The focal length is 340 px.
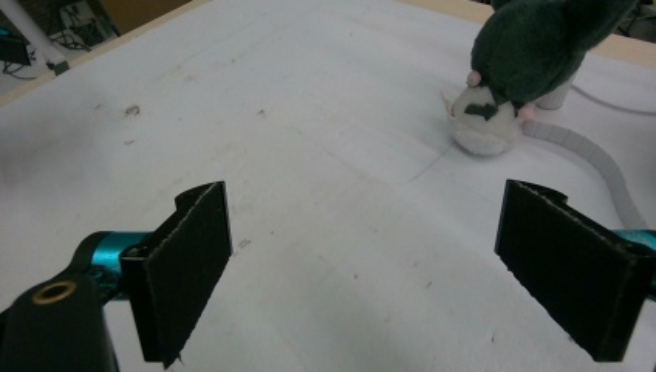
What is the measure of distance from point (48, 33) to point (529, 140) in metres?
2.294

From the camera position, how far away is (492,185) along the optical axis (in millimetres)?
239

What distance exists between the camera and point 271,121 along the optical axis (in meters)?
0.318

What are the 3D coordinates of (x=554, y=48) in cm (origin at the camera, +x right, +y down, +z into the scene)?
(12.9, -7.8, 18.9)

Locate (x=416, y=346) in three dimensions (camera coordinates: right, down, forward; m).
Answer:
(0.048, 0.086, 0.180)

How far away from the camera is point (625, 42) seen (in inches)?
13.45

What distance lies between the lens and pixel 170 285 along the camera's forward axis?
0.070 metres

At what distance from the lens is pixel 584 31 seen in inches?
7.03

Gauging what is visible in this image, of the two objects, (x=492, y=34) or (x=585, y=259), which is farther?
(x=492, y=34)

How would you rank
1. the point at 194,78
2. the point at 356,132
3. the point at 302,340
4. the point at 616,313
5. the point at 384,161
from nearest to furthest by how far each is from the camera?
the point at 616,313
the point at 302,340
the point at 384,161
the point at 356,132
the point at 194,78

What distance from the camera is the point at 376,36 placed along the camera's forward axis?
38.2cm

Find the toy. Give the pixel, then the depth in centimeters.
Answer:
[534,47], 19.2 centimeters

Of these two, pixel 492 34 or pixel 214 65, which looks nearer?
pixel 492 34

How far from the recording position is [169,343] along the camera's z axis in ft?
0.226

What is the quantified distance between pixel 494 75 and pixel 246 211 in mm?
194

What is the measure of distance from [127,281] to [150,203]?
0.237 metres

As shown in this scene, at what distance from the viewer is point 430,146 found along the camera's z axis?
270 millimetres

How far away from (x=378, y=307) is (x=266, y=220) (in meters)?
0.100

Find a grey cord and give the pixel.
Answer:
[597, 163]
